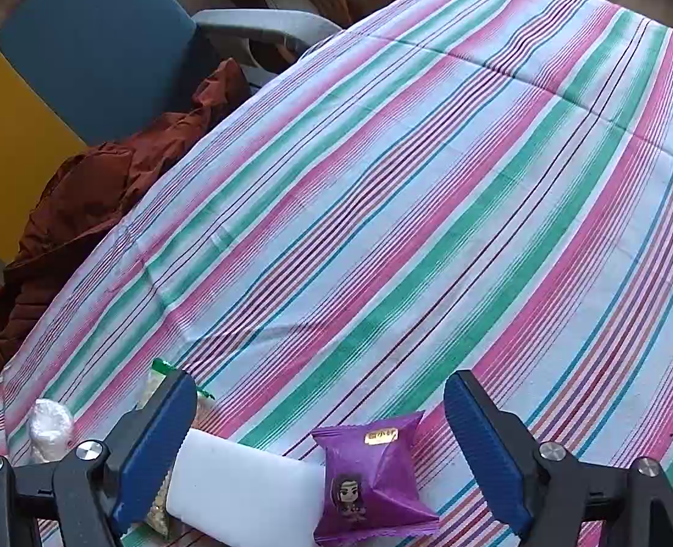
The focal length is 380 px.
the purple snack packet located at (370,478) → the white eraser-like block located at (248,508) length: 7.1 cm.
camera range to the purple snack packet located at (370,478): 13.4 cm.
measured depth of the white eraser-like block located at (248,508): 15.7 cm.
